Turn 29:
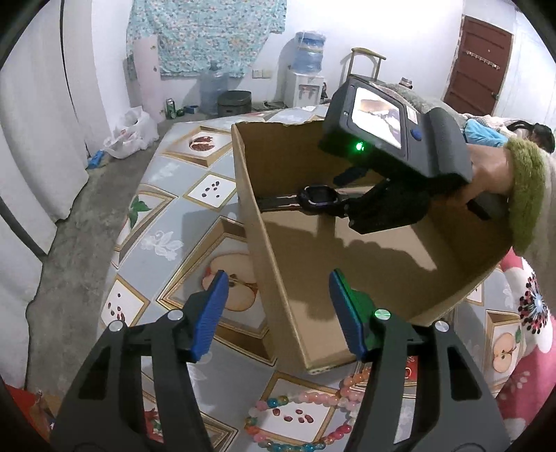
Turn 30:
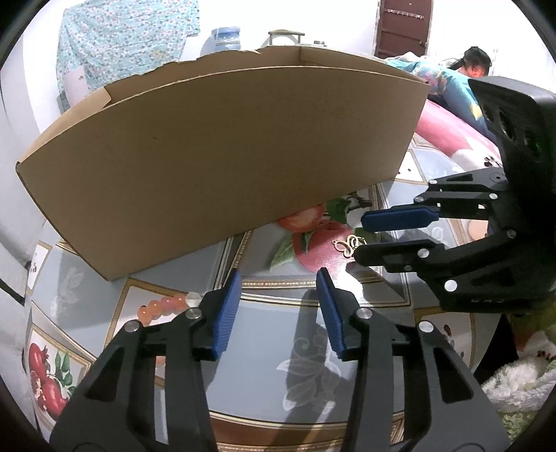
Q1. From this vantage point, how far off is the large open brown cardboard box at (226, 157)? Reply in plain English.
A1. The depth is 10.3 centimeters.

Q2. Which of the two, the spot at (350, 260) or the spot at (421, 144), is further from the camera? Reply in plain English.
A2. Probably the spot at (421, 144).

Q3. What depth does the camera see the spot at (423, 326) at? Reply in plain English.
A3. That's 6.2 centimeters.

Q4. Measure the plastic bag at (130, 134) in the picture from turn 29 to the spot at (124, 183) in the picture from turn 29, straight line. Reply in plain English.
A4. Straight line: 40.2 centimeters.

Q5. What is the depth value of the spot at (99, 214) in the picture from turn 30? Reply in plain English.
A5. Maybe 8.5 centimeters.

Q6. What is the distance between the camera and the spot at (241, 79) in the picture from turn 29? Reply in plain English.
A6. Roughly 156.3 centimeters.

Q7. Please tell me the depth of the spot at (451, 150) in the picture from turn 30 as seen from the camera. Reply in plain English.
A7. Roughly 24.7 centimeters from the viewpoint.

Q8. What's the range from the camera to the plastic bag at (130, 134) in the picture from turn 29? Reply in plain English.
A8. Looks like 108.6 centimeters.

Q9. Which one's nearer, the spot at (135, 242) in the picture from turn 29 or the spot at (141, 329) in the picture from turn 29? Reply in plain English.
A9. The spot at (141, 329) in the picture from turn 29, it seems.

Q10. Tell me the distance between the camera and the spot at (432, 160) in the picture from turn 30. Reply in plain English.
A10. Roughly 22.8 centimeters.

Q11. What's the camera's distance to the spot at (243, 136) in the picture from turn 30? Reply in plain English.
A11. It's roughly 9.7 centimeters from the lens.

